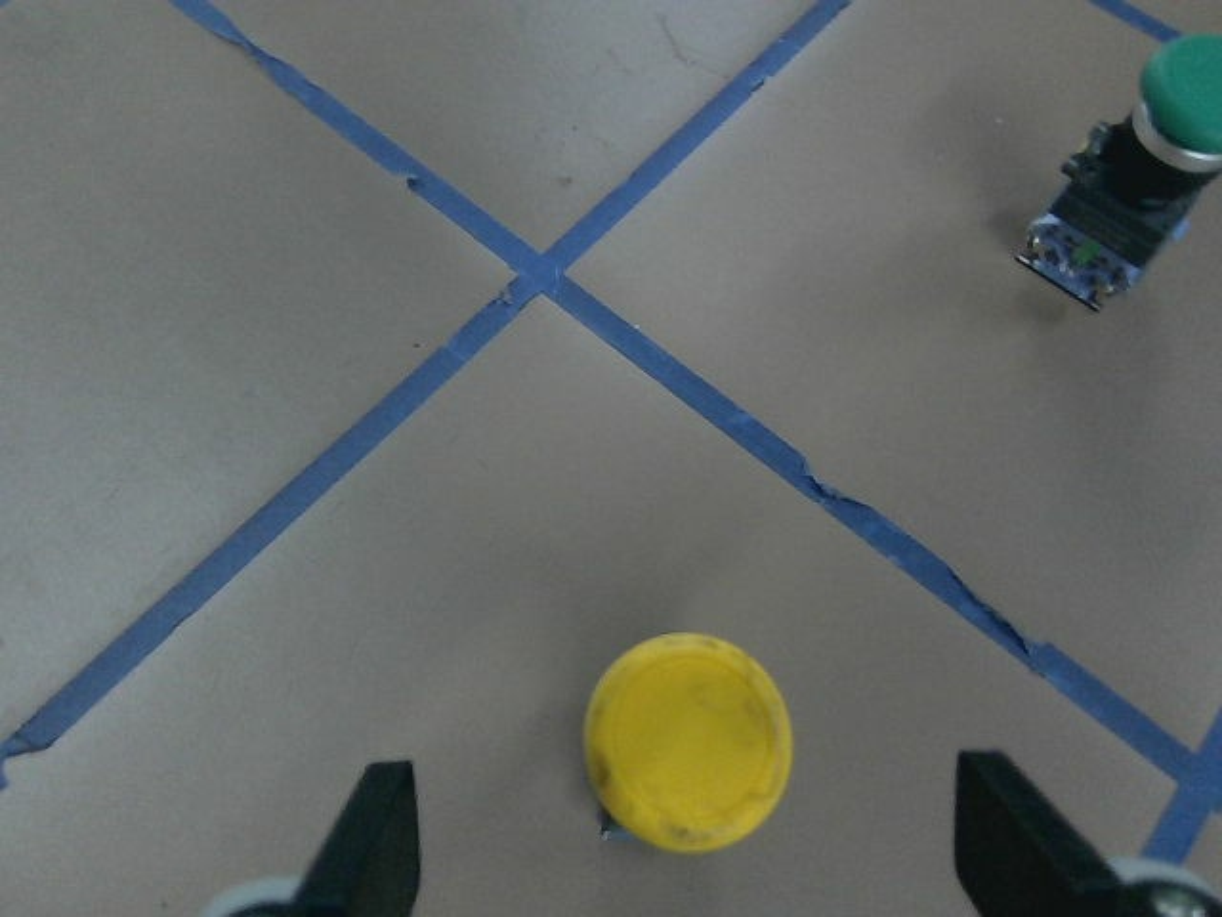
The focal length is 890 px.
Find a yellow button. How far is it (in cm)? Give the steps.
Pixel: (690, 740)
Opposite edges: (688, 635), (688, 851)
Span in the image = 851 − 635 = 216 px
Real span ≈ 4.4 cm
Distance from the camera = focal length × real span / span in the image = 890 × 4.4 / 216 = 18.1 cm
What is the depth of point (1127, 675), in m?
0.244
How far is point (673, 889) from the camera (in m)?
0.224
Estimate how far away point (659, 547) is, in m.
0.257
